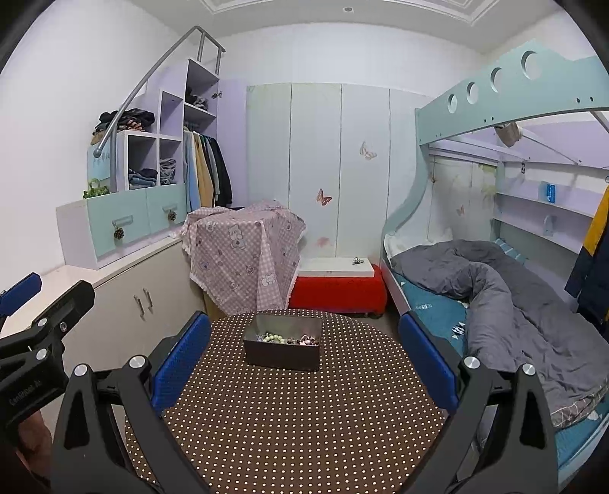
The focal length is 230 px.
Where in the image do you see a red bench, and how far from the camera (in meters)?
(337,291), 1.640 meters

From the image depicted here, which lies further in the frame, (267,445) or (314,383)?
(314,383)

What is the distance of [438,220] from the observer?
68.55 inches

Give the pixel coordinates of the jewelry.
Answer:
(271, 338)

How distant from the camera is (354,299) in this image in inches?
64.93

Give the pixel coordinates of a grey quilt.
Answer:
[506,300]

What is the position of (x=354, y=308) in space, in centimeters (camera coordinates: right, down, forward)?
(37.7, 44.6, 166.9)

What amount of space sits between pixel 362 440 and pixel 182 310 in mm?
1174

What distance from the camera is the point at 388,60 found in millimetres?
1407

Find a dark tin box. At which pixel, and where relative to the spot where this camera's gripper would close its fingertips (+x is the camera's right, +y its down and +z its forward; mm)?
(282, 355), offset (-39, 159, 263)

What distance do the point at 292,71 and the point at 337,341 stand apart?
1.950 meters

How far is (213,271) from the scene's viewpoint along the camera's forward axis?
1258 mm

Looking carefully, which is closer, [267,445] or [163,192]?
[267,445]

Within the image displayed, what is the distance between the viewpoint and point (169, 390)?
0.065m

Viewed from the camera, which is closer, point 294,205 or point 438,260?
point 438,260

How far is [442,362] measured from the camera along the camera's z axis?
69 millimetres

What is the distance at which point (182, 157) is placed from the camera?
123.9cm

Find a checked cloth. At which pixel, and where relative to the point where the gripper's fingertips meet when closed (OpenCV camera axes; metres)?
(244,255), offset (-0.313, 0.002, 1.078)

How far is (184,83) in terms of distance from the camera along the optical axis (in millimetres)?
1087

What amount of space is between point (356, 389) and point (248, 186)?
1739mm

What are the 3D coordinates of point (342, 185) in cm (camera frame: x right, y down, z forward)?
(30.0, -48.4, 176.9)

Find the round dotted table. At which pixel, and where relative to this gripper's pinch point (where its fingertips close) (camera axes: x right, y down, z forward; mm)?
(289,418), offset (-23, 229, 166)

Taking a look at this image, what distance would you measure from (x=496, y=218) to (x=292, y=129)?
1.936m
